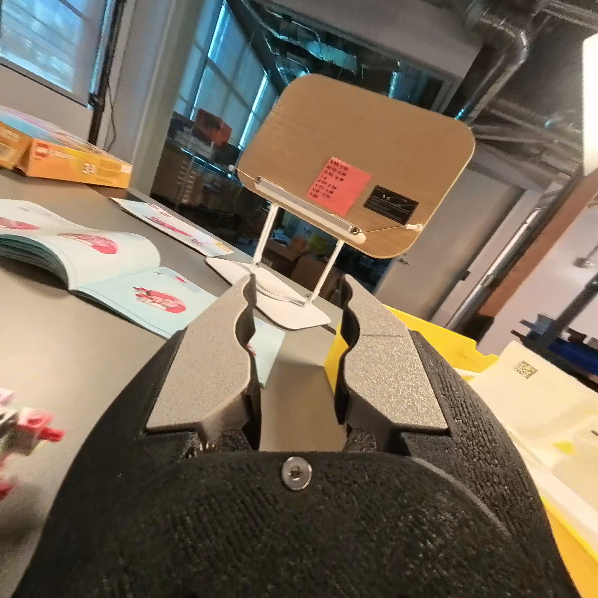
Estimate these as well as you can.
From this vantage point, how far off is point 401,325? A rough figure will do.

About 0.1 m

From this vantage point, how far off is point 258,53? A rough figure will do.

About 4.1 m

From this vantage point, how far off is point 257,21? A rough figure will do.

About 3.5 m

From this vantage point, how far off is point 256,438? A rough figure will do.

About 0.2 m

From this vantage point, how far off is point 100,52? A rough figure will do.

About 2.6 m

From this vantage point, how far off is point 250,69? A rough figure will do.

About 4.4 m

